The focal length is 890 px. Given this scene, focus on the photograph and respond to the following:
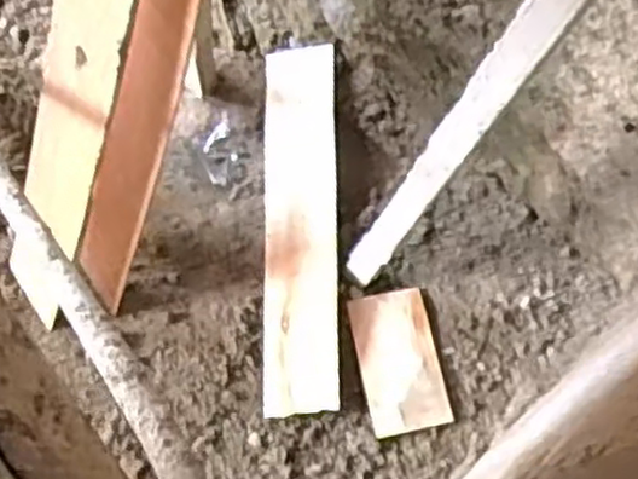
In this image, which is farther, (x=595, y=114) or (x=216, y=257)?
(x=216, y=257)

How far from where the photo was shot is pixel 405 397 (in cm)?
114.3

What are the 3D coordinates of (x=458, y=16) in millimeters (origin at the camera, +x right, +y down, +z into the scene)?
(156, -250, 999)

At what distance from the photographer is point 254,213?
4.083 ft

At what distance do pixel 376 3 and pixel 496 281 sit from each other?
1.295ft

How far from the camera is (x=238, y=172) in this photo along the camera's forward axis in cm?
128.4

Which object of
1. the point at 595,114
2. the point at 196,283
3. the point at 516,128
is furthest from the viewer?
the point at 196,283

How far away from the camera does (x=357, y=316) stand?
1182 millimetres

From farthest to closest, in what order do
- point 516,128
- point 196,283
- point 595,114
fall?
point 196,283 > point 516,128 > point 595,114

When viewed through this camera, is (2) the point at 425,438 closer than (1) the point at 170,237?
Yes

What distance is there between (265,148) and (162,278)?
0.766ft

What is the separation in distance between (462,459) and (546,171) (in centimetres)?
37.0

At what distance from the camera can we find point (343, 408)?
115.1cm

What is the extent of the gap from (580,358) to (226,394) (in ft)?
1.472

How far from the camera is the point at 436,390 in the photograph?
114.3cm

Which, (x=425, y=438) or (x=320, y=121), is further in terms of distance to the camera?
(x=320, y=121)

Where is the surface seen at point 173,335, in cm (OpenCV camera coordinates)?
(-19.4, 12.8, 119.5)

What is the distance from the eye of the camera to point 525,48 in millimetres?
678

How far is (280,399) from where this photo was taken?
45.44 inches

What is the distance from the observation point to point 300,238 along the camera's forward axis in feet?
3.963

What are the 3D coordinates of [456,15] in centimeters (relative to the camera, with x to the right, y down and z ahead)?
(15.4, -25.1, 99.9)

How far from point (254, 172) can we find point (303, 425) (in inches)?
14.36

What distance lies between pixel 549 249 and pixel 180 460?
32.82 inches
